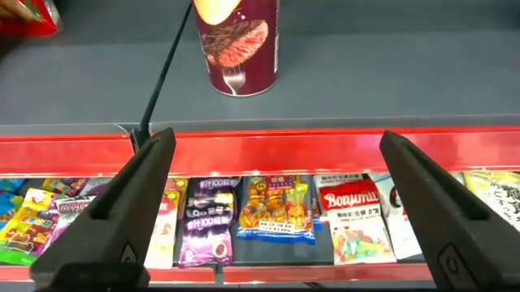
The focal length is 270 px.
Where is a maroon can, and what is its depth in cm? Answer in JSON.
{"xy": [237, 23], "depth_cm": 18.3}
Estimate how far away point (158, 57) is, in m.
0.28
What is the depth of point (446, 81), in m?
0.24
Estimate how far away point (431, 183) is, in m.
0.09
